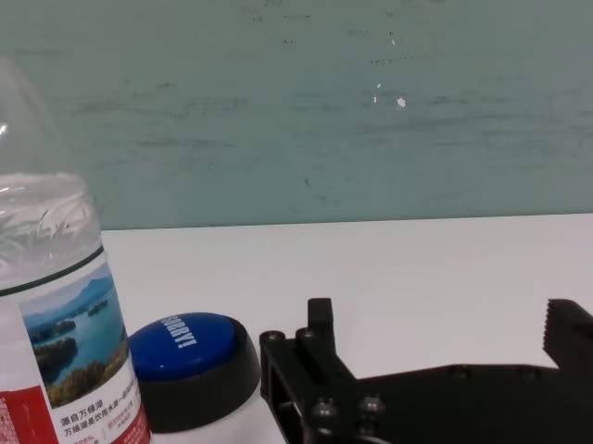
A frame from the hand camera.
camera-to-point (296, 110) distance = 598 mm
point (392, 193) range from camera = 612 mm
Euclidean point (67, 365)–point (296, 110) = 445 mm
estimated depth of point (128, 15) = 595 mm
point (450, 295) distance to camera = 437 mm
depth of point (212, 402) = 307 mm
